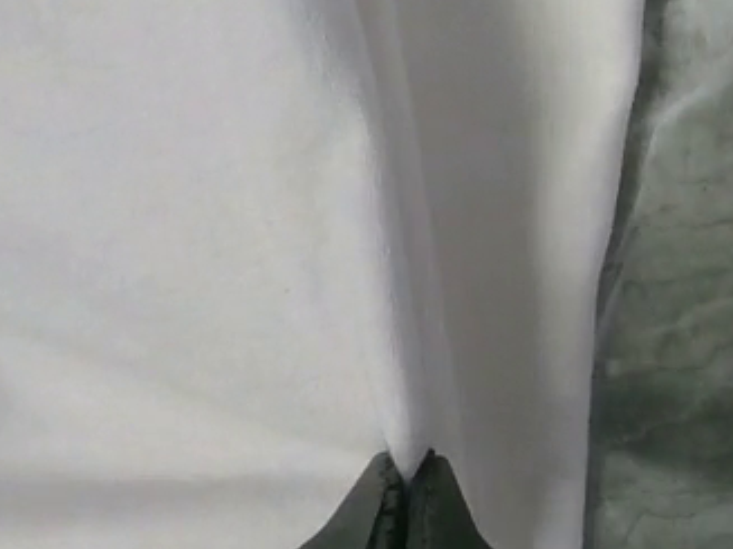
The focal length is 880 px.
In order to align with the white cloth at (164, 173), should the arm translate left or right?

left

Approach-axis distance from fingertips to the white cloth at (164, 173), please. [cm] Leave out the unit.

5.9

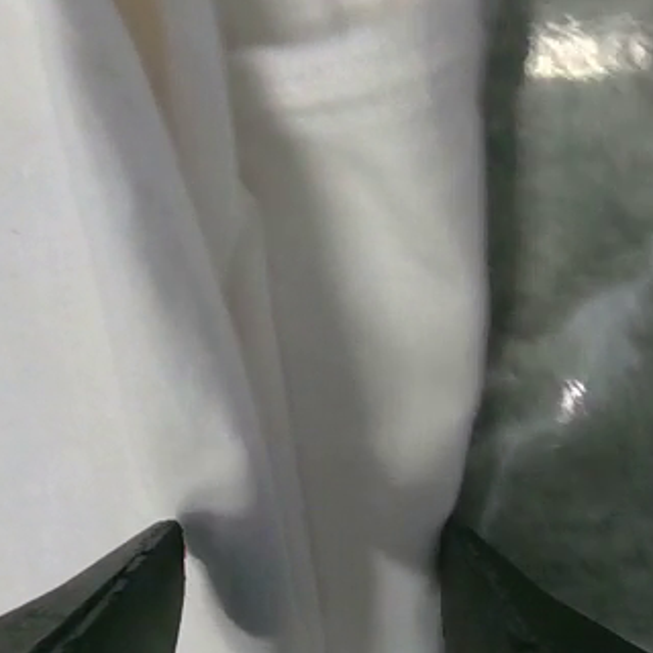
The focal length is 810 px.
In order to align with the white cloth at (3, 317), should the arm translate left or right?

left

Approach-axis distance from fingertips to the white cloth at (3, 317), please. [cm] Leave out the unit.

4.6

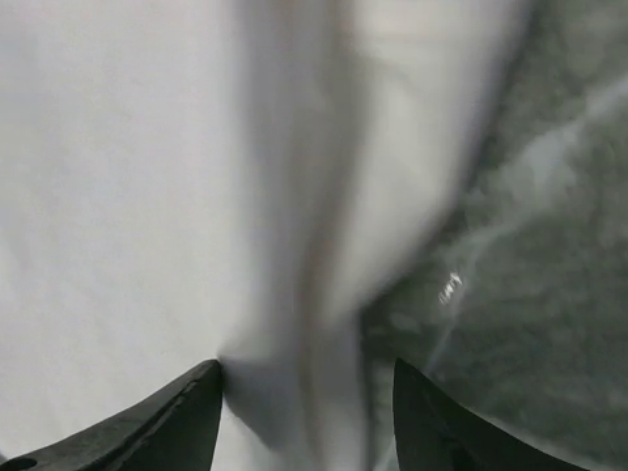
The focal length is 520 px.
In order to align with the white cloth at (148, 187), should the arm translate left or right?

left

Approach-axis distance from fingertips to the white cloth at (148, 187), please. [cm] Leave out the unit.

5.3

